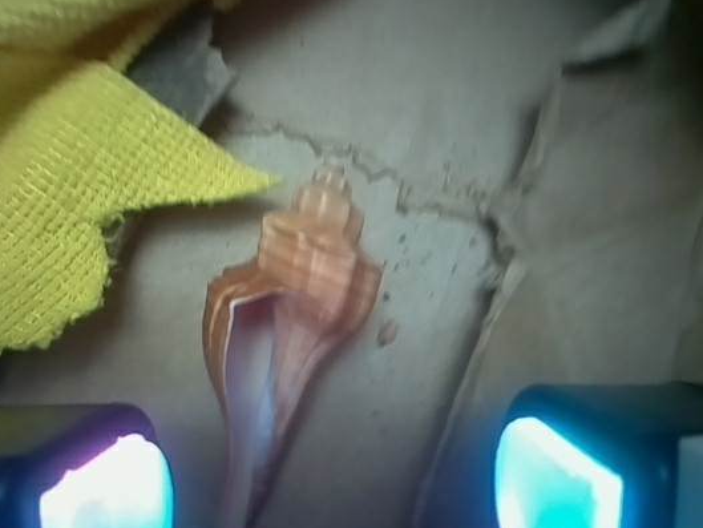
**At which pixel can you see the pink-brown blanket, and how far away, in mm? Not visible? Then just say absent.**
absent

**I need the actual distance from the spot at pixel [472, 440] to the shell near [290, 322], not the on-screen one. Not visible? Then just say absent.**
about 49 millimetres

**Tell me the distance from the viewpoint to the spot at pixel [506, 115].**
about 103 millimetres

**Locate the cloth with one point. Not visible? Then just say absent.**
[25, 217]

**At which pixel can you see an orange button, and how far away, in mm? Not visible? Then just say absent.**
absent

